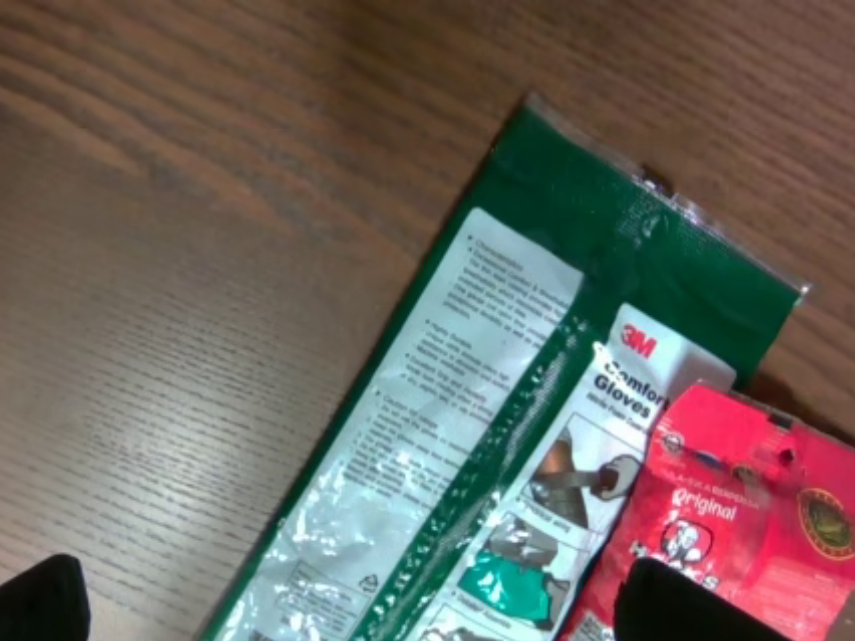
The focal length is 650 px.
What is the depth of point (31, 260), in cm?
25.0
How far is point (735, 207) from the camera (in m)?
0.255
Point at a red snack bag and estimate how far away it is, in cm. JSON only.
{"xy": [759, 509], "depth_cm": 24.9}
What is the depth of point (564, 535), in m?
0.264
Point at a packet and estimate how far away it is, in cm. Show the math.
Pixel: (581, 304)
Endpoints: (342, 406), (586, 561)
Apparent span = √((586 - 342)² + (561 - 406)²) = 289 px
Real span ≈ 11.9 cm
Distance from the camera = focal length · real span / apparent span = 650 · 11.9 / 289 = 26.8 cm
